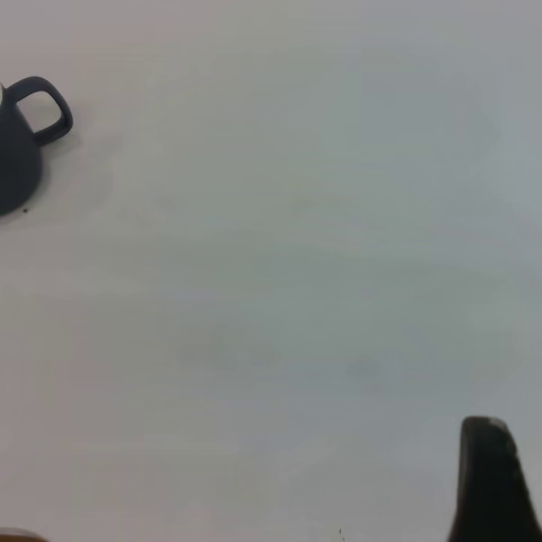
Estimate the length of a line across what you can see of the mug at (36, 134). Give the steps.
Physical span ≈ 8.4 cm
Opposite edges: (36, 77), (36, 188)
Apparent span = 188 - 77 = 111 px
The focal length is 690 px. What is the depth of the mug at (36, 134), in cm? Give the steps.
Distance from the camera = focal length * physical span / apparent span = 690 * 8.4 / 111 = 52.2 cm
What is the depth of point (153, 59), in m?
0.637
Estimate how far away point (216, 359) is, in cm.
49.1
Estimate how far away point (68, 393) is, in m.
0.473
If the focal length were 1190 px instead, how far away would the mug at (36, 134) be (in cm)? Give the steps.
Distance from the camera = focal length * physical span / apparent span = 1190 * 8.4 / 111 = 90.1 cm
